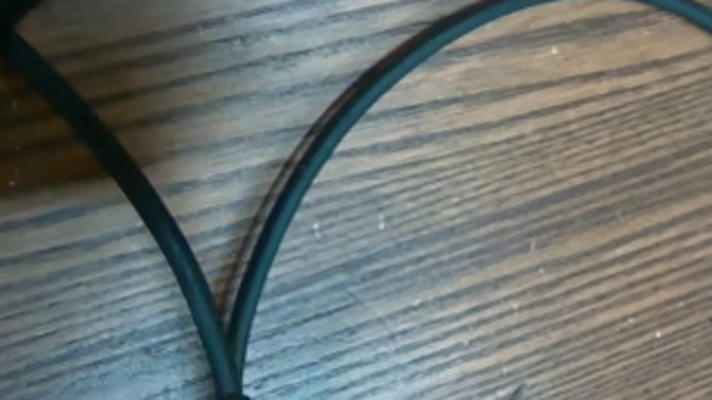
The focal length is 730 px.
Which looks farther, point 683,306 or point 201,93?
point 683,306

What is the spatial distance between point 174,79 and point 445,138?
2.05 inches

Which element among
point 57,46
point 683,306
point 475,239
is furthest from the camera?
point 683,306

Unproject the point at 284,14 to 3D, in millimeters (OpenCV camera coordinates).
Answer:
(-12, -32, 126)

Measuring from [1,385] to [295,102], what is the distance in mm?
70

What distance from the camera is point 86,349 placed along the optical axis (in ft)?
0.430

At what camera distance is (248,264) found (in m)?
0.135

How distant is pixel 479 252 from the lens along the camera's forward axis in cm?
15.1

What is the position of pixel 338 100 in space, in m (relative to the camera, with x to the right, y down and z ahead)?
(-0.003, -0.018, 0.133)

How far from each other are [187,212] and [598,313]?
0.312 ft

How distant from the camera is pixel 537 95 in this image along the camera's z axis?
0.146 metres

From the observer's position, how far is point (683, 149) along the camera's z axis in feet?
0.528

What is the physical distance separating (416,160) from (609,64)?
0.153 ft

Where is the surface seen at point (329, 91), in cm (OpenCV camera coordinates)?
(-0.5, -2.0, 13.2)

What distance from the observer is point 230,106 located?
5.02 inches

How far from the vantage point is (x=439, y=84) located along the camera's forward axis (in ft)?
0.455

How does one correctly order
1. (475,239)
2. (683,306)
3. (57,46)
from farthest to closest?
1. (683,306)
2. (475,239)
3. (57,46)

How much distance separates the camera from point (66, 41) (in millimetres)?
117

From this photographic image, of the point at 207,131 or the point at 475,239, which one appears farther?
the point at 475,239

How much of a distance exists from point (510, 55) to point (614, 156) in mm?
35

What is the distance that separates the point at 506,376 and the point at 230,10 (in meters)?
0.098

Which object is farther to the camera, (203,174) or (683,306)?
(683,306)

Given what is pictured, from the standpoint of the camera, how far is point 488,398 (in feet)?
0.531
